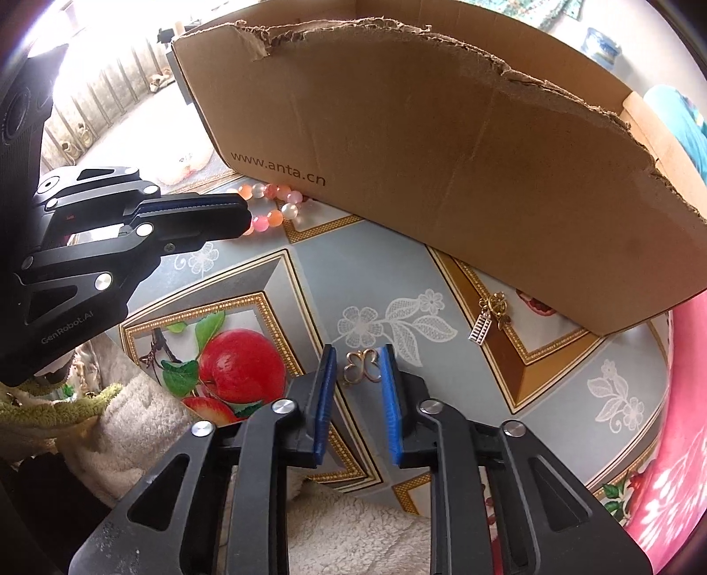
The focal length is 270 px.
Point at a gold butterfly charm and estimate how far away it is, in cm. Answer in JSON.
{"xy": [357, 360], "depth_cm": 12.7}
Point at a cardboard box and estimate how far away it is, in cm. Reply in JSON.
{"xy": [423, 126], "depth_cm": 8.1}
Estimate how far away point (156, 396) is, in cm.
12.4
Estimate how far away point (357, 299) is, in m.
0.14
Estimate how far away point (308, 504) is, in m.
0.14
